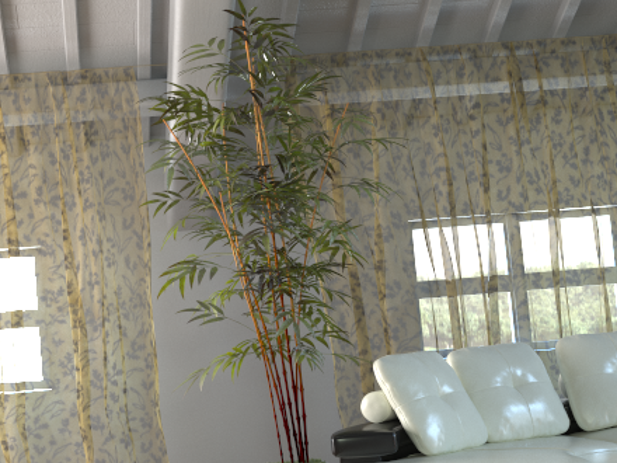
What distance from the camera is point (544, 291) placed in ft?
40.1

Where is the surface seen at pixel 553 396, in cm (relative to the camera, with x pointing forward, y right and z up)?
(553, 104, -71)

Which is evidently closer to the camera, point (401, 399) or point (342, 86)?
point (401, 399)

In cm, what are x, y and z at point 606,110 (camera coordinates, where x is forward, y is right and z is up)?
(1314, 300, 123)

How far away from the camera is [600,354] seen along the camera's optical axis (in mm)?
5643

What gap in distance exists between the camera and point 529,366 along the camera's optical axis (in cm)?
556

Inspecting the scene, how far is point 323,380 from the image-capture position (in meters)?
8.21

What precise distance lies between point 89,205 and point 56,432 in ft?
8.51

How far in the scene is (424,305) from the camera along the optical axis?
42.4 feet

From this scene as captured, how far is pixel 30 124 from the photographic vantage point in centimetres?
1406

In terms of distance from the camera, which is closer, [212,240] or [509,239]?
[212,240]

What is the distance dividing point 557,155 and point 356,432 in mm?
8742

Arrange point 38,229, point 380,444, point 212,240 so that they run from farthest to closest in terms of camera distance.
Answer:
point 38,229, point 212,240, point 380,444

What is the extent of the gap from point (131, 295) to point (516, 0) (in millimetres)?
7328

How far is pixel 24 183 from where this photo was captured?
1433cm

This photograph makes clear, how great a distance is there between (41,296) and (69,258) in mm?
5957

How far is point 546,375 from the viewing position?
5606 millimetres

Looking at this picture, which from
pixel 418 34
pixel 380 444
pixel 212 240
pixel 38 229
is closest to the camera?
pixel 380 444

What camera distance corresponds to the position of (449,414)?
507 centimetres

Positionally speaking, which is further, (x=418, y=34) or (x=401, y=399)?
(x=418, y=34)

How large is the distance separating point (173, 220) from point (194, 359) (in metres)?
0.92

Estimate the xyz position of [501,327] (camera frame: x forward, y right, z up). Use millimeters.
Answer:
(12899, 1926, -972)

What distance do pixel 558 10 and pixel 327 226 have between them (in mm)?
2653
